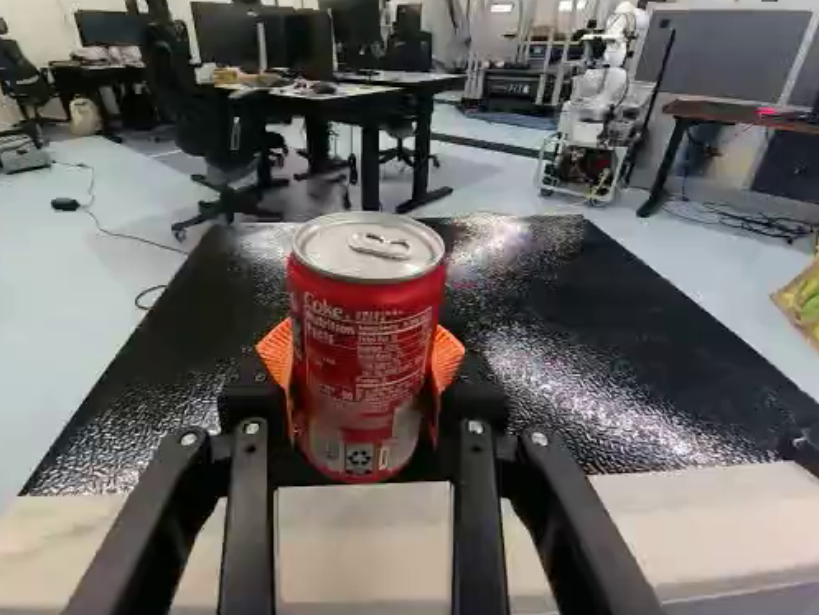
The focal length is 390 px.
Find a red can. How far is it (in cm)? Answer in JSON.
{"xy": [366, 269], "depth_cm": 12.8}
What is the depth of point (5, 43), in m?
4.32
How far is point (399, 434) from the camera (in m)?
0.16
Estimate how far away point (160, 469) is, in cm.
11.4
